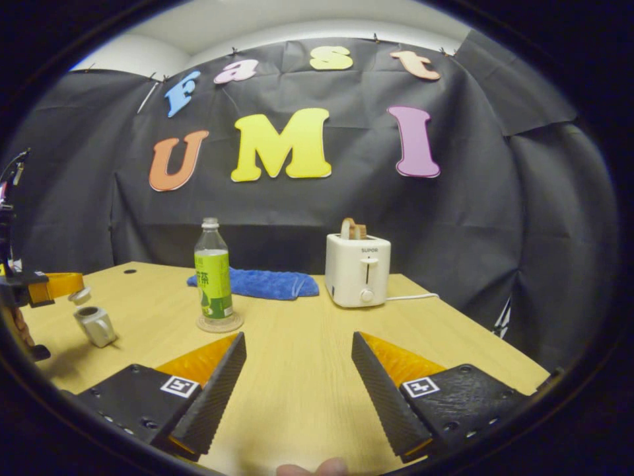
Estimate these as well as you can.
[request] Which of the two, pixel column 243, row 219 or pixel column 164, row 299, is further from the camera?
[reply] As for pixel column 243, row 219 and pixel column 164, row 299, the farther away is pixel column 243, row 219.
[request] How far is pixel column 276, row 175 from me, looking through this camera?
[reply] From the viewpoint of this photo, pixel column 276, row 175 is 63.6 cm away.
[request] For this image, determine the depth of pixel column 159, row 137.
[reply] The z-distance from the camera to pixel column 159, row 137 is 69.6 cm.
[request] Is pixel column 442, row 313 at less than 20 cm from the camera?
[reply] No.
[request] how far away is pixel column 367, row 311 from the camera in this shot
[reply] Looking through the camera, pixel column 367, row 311 is about 41.8 cm away.
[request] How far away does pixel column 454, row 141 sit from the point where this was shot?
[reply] Pixel column 454, row 141 sits 54.3 cm from the camera.
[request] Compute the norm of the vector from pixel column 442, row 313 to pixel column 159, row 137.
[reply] The vector from pixel column 442, row 313 to pixel column 159, row 137 has a length of 130.2 cm.
